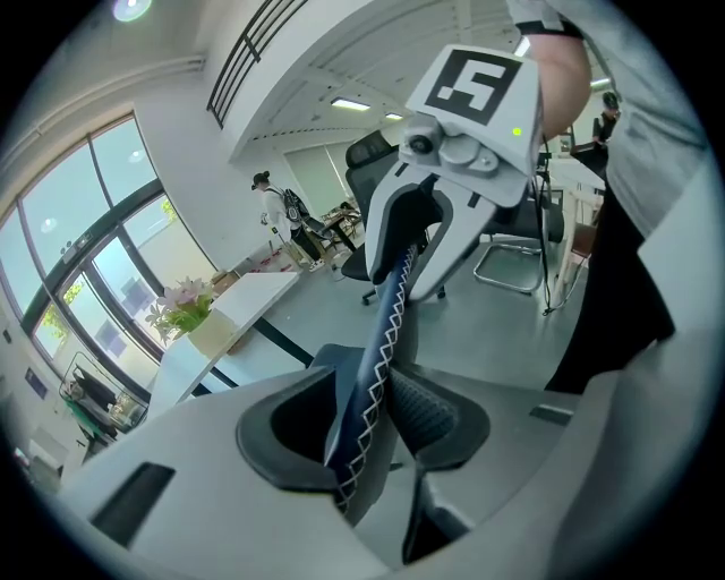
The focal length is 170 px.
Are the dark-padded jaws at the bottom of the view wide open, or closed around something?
Closed around something

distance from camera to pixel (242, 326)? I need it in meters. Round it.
Approximately 0.4 meters.

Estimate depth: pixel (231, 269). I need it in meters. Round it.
Approximately 2.2 meters.

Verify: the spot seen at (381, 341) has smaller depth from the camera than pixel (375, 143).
Yes.

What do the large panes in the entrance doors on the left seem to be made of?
Clear glass

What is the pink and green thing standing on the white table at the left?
It is a bunch of pink flowers with green leaves in a pale pot.

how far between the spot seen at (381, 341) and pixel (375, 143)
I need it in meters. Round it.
Approximately 1.3 meters.

